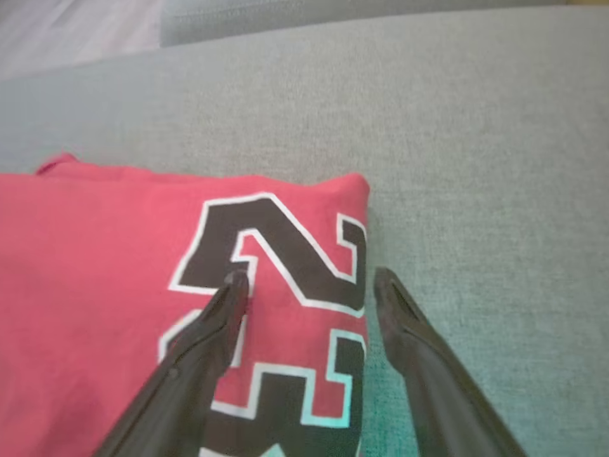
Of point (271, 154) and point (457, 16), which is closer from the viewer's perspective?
point (271, 154)

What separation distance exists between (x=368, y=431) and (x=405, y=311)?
59 mm

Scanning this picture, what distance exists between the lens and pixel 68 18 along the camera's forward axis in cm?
136.9

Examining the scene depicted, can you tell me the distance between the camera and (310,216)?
0.397 feet

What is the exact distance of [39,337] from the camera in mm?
112

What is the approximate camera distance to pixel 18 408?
0.100m

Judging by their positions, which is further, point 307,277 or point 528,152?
point 528,152

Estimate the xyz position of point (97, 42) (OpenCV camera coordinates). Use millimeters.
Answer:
(-773, -695, 1191)

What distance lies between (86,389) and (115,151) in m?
0.160

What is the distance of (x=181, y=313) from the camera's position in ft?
0.349

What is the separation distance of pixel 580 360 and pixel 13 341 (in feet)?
0.717

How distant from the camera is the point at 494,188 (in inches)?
6.14

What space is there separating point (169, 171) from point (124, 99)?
10.5cm

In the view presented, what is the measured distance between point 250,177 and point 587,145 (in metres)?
0.178

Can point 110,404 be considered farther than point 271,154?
No

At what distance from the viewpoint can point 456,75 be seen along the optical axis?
20.9 cm

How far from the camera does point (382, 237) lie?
0.490 feet

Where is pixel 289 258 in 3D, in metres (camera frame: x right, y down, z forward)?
(-0.005, 0.011, 0.111)

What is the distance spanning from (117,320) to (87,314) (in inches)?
0.55

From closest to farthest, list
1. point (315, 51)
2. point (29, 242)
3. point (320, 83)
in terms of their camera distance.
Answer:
point (29, 242) < point (320, 83) < point (315, 51)

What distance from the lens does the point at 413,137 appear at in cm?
18.0

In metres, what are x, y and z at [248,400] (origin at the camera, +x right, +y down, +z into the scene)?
(-0.017, 0.051, 0.089)

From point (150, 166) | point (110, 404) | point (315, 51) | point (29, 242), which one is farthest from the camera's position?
point (315, 51)
